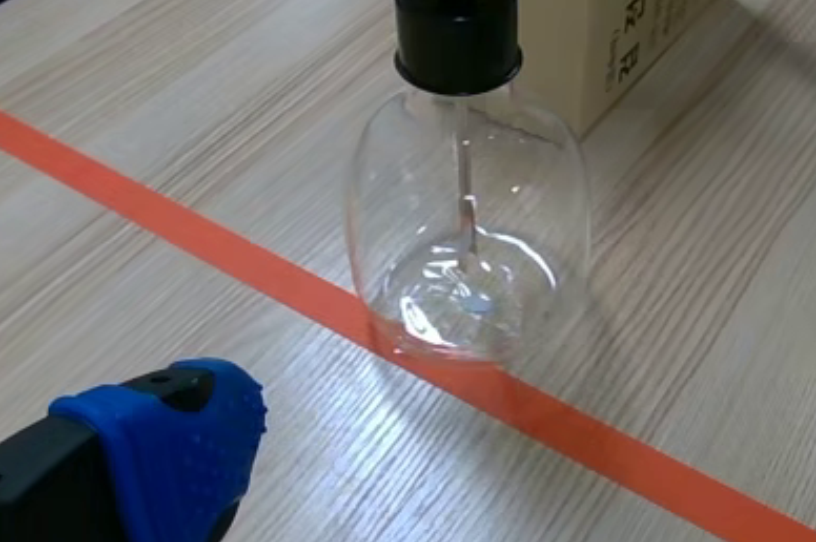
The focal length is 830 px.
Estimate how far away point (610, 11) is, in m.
0.37
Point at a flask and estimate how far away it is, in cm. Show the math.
Pixel: (465, 188)
Opposite edges: (362, 133), (570, 133)
Apparent span = 570 − 362 = 208 px
Physical span ≈ 7.3 cm
Distance = focal length × physical span ÷ apparent span = 830 × 7.3 ÷ 208 = 29.1 cm
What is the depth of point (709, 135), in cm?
41.4
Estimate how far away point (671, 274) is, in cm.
36.0
